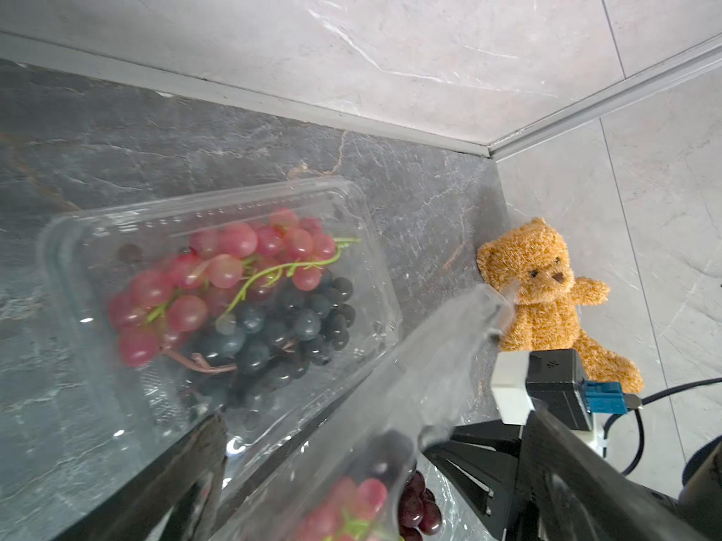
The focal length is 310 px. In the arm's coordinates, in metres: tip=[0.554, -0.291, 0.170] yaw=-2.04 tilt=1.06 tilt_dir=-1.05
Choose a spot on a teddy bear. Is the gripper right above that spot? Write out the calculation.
Teddy bear: at (526, 257)
Spot straight below the gripper: (217, 406)
Error right in the image ≈ 0.373 m
Error up in the image ≈ 0.173 m
Image right, in the arm's axes = (cos(yaw), sin(yaw)) = (cos(-2.04), sin(-2.04)) = (-0.452, -0.892)
Image up, in the arm's axes = (-sin(yaw), cos(yaw)) = (0.892, -0.452)
Move = error right · image right + error up · image up = 0.373 · (-0.452, -0.892) + 0.173 · (0.892, -0.452) = (-0.014, -0.411) m
New position = tip + move = (0.554, -0.291) + (-0.014, -0.411) = (0.540, -0.702) m
Distance to move = √((-0.014)² + (-0.411)²) = 0.411 m
Lined up (within 0.02 m)? 0.411 ≥ 0.02, so no
